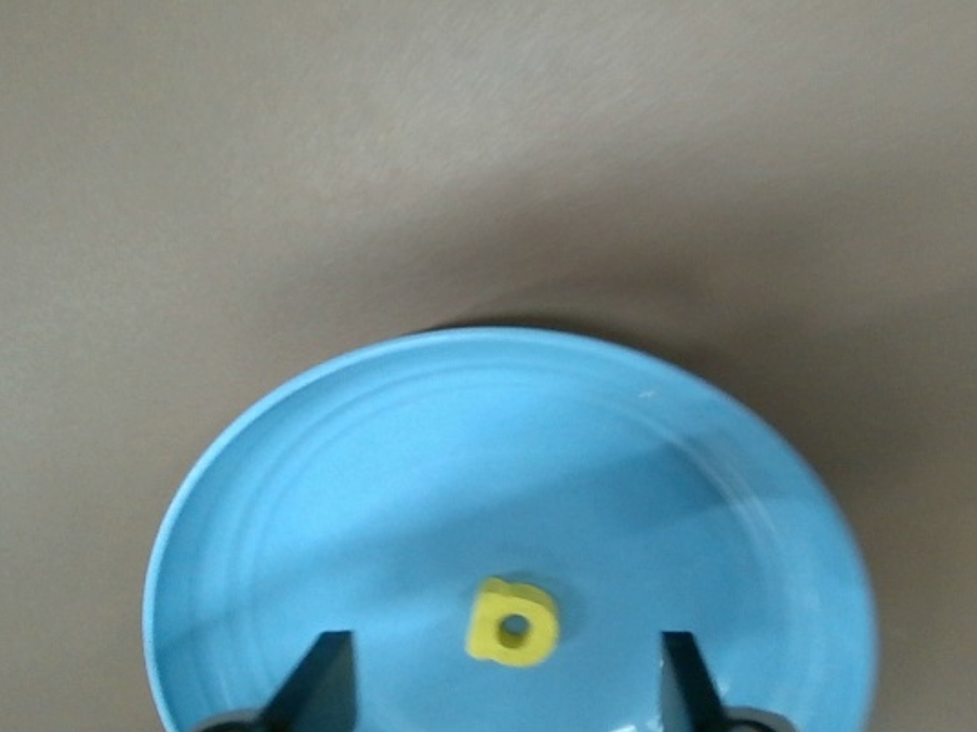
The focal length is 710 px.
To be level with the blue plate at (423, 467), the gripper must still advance 33 millimetres.
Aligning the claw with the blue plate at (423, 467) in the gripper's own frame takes 25 millimetres to the left and 40 millimetres up.
